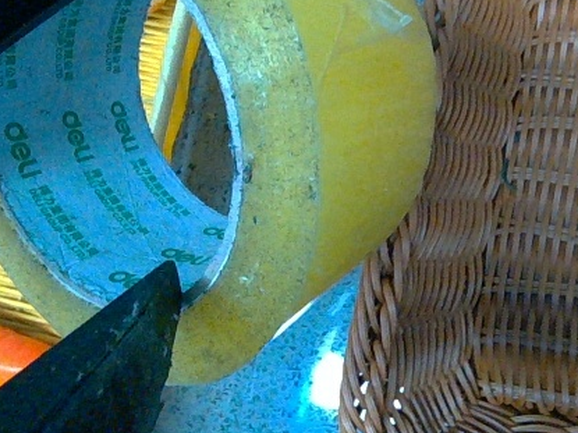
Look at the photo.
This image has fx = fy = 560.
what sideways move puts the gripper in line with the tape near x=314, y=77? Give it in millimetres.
Should be 14 millimetres to the left.
